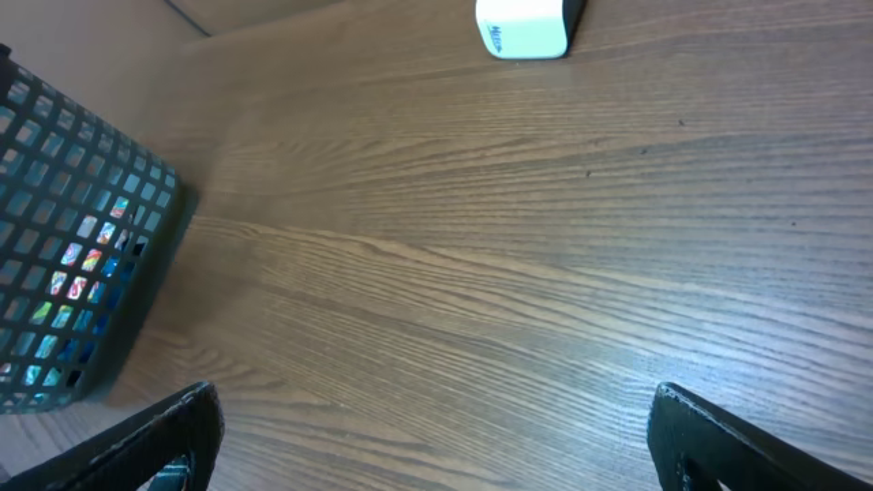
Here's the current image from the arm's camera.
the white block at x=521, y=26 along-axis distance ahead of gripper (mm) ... 392
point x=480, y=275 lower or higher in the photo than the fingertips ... higher
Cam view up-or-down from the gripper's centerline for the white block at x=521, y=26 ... up
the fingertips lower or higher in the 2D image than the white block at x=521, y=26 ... lower
